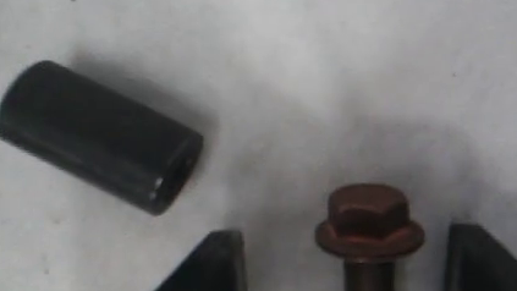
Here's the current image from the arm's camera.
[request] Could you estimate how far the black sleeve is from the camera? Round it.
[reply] The z-distance from the camera to the black sleeve is 4 in.
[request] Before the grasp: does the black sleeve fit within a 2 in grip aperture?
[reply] Yes.
